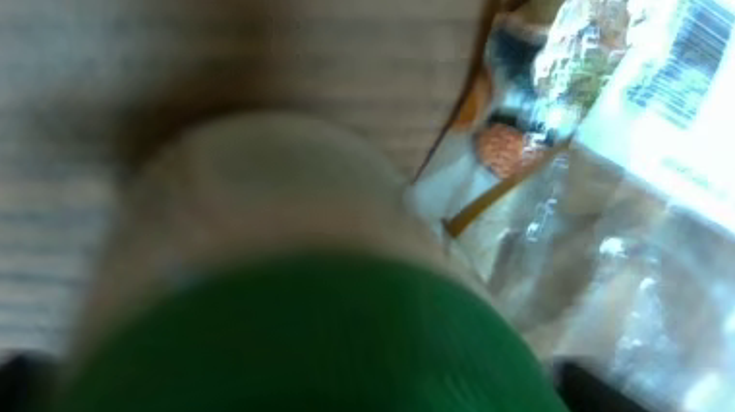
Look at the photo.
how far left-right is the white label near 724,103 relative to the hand Roughly 7.8 centimetres to the right.
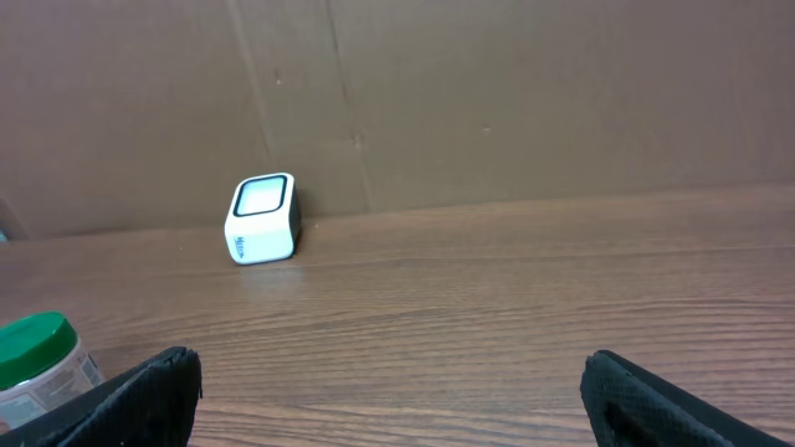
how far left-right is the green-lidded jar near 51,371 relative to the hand Roughly 27.5 centimetres to the left.
